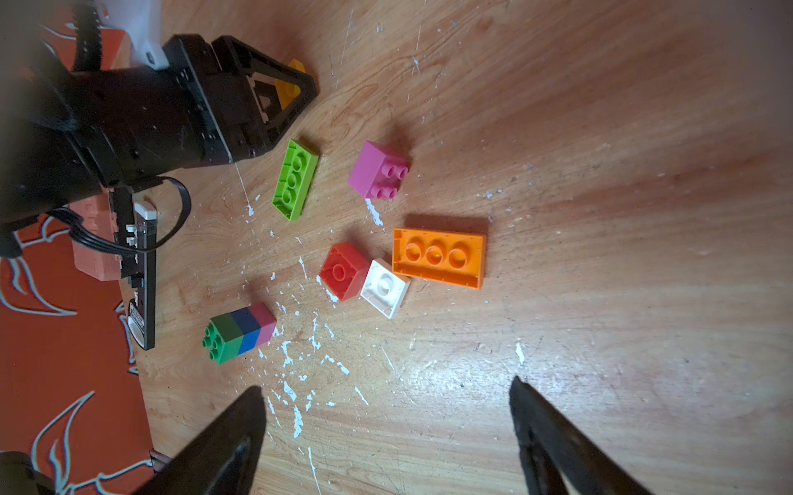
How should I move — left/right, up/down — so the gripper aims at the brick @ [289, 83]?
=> left by 8.8 cm, then up by 9.4 cm
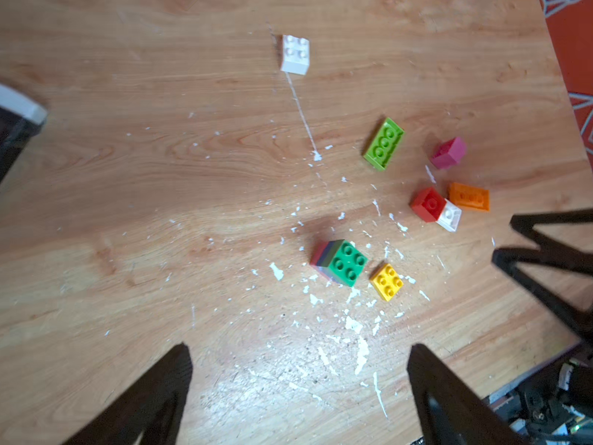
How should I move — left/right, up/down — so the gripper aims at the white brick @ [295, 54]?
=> left by 0.4 cm, then up by 11.4 cm
